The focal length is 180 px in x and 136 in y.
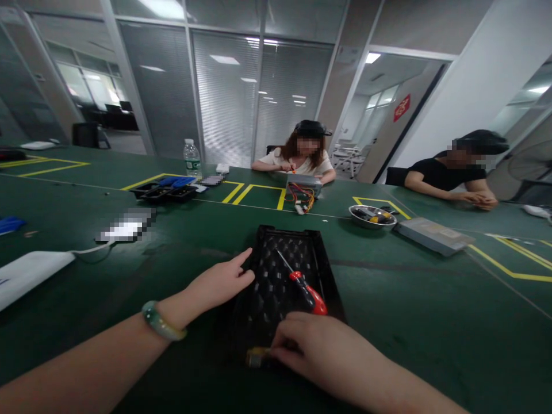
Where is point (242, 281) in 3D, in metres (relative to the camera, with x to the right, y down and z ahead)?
(-0.057, 0.171, 0.307)

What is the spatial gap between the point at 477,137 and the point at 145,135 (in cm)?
504.4

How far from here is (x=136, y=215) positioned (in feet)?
1.82

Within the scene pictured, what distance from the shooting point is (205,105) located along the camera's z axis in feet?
9.72

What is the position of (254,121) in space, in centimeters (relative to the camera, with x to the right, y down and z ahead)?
(-33.2, -177.6, 284.9)

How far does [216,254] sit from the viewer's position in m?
0.43

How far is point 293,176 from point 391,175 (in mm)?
1173

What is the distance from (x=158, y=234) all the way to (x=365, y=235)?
624 mm

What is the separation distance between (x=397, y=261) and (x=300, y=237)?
10.75 inches

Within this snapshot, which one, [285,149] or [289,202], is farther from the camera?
[285,149]

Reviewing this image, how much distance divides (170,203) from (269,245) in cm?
44.0

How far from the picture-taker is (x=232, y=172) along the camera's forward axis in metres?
1.29

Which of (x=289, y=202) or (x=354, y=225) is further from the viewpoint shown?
(x=289, y=202)

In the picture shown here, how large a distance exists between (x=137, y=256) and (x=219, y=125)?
3.62 metres

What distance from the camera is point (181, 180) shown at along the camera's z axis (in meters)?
0.75

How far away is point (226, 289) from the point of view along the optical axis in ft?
0.90

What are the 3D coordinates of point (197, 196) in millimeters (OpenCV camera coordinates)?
(-322, -59, 740)

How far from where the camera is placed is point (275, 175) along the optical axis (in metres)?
1.23

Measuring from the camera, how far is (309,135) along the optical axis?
1023mm

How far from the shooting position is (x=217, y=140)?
3420mm
